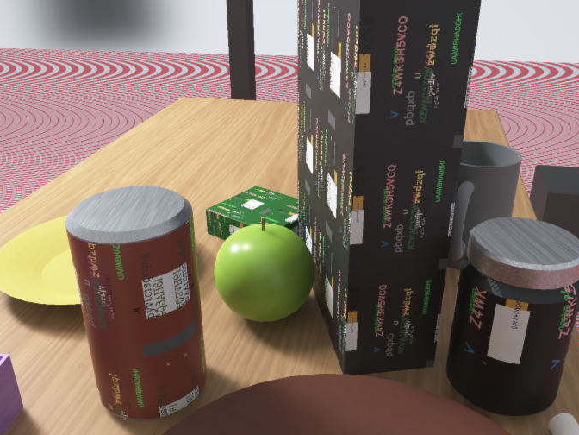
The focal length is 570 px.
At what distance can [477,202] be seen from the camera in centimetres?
45.0

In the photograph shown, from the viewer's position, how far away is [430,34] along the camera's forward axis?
27.7 cm

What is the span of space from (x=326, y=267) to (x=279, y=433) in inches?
4.68

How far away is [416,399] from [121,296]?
0.172 metres

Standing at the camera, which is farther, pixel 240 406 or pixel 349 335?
pixel 349 335

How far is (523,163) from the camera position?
8.002ft

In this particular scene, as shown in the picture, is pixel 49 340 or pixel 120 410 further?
pixel 49 340

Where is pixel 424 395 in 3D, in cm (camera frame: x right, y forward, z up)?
(7.6, 32.6, -10.0)

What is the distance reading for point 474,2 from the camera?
0.274 m

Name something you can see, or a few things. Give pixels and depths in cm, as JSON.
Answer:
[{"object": "can", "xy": [140, 299], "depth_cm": 28.9}, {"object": "jar", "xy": [514, 314], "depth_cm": 29.8}]

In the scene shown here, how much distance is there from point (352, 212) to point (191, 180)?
1.245 feet

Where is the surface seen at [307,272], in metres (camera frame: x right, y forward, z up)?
(0.012, 0.394, -0.038)

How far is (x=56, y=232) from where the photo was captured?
0.513 metres

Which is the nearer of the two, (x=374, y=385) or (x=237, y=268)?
(x=374, y=385)

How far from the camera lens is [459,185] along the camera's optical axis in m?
0.450

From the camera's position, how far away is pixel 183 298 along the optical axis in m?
0.306

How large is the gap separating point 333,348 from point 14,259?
0.900ft

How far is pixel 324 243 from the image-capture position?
1.285 feet
